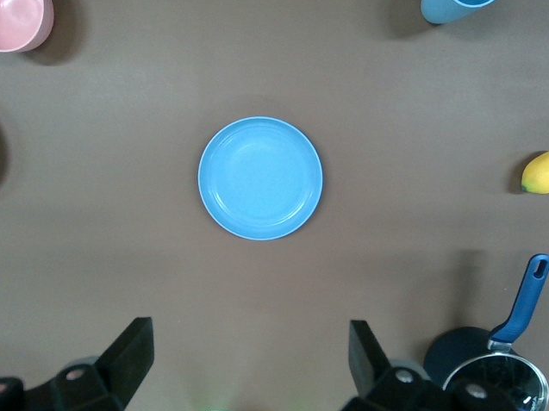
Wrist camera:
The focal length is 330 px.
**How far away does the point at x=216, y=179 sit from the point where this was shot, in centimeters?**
55.2 cm

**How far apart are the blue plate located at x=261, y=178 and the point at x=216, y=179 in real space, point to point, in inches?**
2.9 in

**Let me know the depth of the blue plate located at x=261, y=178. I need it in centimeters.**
55.0 cm

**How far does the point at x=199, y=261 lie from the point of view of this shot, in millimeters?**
590 mm

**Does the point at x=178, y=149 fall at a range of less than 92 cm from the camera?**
yes

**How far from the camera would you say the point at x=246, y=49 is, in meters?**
0.512 m

